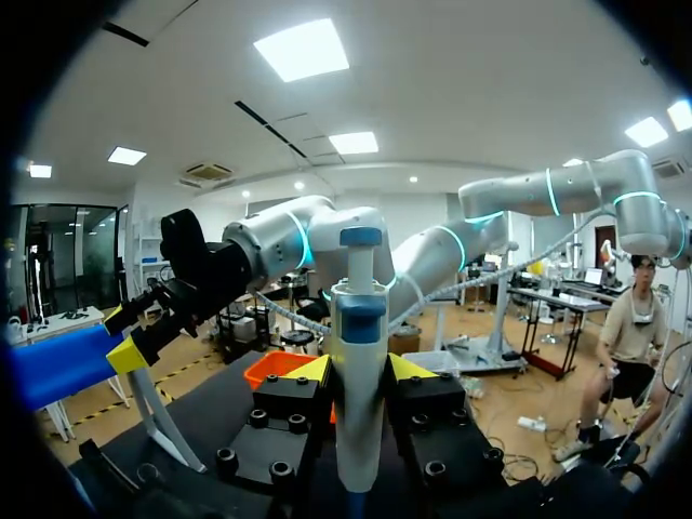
Q1. Depth check: which is nearer the camera, the point at <237, 317> or the point at <167, 205>?
(a) the point at <237, 317>
(b) the point at <167, 205>
A1. a

Q2. How far does the point at <187, 396> lie from the point of view of this shot?
(a) 0.3 m
(b) 0.4 m
A2. b

Q3. Is the point at <201, 239> in excess of 0.1 m from the lens?
(a) No
(b) Yes
A3. b

Q4. So how far away from us is the point at <315, 114> in this picture?
(a) 3.5 m
(b) 2.1 m
A4. b

